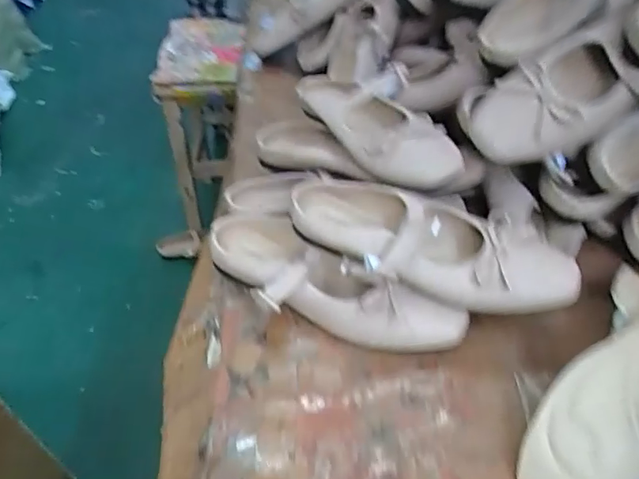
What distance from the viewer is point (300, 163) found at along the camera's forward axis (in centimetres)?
53.5

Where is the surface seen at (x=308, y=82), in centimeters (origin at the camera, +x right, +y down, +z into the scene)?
(-1.4, -19.2, 60.9)

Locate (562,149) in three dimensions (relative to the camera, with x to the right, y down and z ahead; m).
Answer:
(0.218, -0.080, 0.447)

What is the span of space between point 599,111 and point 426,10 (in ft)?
0.998

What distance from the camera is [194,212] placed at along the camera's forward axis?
1460 mm

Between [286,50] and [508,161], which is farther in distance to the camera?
[286,50]

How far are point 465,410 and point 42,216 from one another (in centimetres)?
160.5

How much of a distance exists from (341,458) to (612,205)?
345 millimetres

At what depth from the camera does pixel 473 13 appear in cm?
56.3

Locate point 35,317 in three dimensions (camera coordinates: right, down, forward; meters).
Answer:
(-0.786, 0.216, 1.382)

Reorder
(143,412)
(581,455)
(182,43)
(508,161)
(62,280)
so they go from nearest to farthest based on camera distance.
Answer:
(581,455)
(508,161)
(143,412)
(182,43)
(62,280)

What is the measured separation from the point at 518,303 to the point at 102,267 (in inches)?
53.03

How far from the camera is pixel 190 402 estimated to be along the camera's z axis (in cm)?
41.4

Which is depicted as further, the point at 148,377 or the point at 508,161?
the point at 148,377

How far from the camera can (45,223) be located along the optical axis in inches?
63.57

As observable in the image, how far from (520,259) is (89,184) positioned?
170.0cm

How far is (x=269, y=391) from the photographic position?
0.411 metres

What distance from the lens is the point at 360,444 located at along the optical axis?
378mm

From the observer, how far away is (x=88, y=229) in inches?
64.44

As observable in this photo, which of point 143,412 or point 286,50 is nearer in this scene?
point 286,50

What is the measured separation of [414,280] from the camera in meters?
0.406

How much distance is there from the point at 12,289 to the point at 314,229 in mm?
1366

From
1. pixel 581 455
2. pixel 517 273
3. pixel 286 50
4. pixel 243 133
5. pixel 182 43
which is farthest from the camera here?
pixel 182 43
